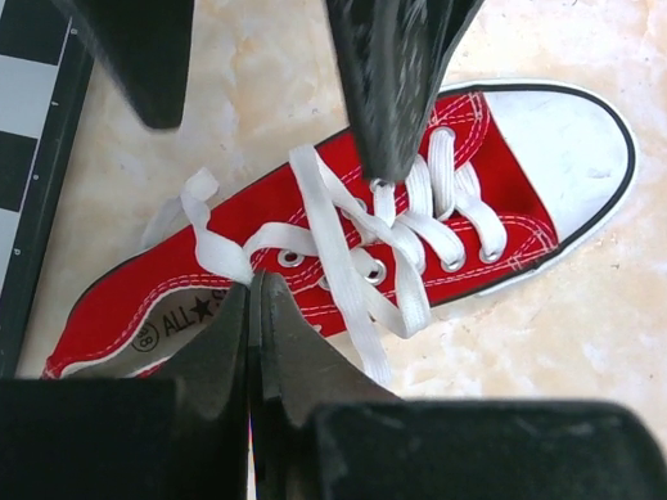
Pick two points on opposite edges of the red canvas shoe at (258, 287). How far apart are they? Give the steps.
Real size ≈ 23.5 cm
Edge pixels: (49, 357), (634, 163)
Size in pixels = √((634 - 49)² + (357 - 163)²) = 616 px
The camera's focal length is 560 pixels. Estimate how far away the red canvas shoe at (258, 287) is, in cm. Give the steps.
Distance = focal length · real size / size in pixels = 560 · 23.5 / 616 = 21.4 cm
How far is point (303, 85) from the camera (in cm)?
26.9
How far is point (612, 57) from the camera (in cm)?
25.5
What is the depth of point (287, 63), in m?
0.27
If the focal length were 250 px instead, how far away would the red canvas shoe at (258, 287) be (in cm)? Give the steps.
Distance = focal length · real size / size in pixels = 250 · 23.5 / 616 = 9.5 cm
